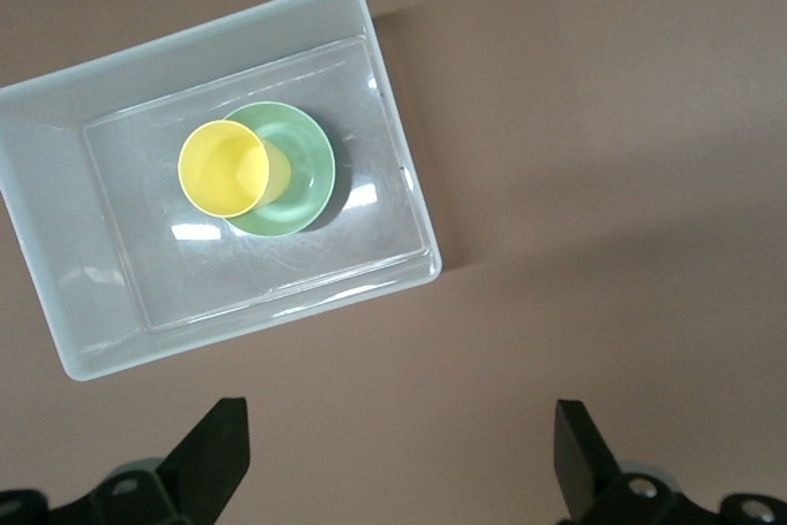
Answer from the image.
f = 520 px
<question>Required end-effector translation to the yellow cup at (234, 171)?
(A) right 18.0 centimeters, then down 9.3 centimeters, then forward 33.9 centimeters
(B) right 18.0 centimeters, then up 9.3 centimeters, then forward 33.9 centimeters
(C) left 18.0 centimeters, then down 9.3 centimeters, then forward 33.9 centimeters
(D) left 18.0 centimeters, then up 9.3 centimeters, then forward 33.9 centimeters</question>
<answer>D</answer>
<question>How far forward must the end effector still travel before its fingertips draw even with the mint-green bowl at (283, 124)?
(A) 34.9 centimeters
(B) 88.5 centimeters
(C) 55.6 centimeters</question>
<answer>A</answer>
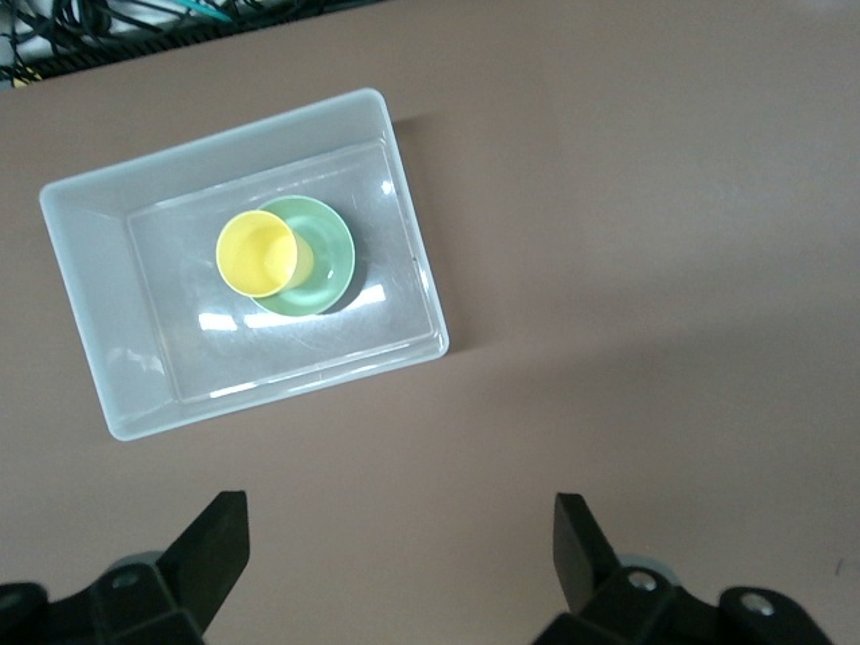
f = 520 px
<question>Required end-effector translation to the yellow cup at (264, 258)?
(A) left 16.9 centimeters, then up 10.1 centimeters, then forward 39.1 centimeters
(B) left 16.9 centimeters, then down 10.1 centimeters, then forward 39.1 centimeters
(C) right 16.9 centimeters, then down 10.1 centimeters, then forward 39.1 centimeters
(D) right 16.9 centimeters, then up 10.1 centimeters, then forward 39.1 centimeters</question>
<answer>A</answer>
